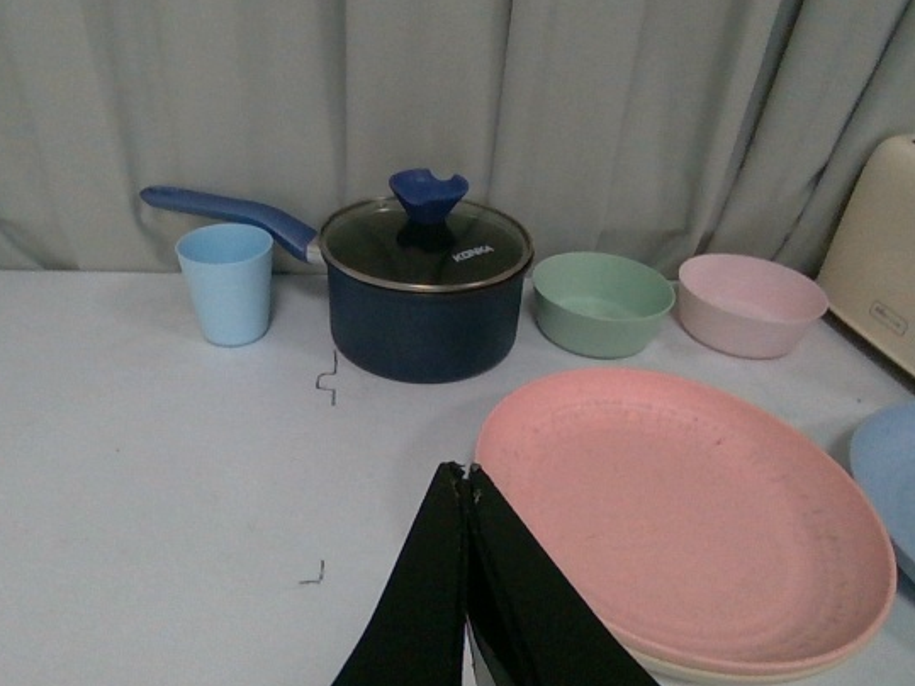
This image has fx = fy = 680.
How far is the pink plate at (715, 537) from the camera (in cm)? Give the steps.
Real size: about 22.7 cm
Opposite edges: (583, 370), (821, 667)
Apparent size = sqrt((821 - 583)^2 + (667 - 370)^2) = 381 px
Depth = focal length * real size / apparent size = 680 * 22.7 / 381 = 40.5 cm
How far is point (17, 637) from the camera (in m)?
0.345
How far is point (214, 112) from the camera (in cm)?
55.4
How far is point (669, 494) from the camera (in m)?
0.423
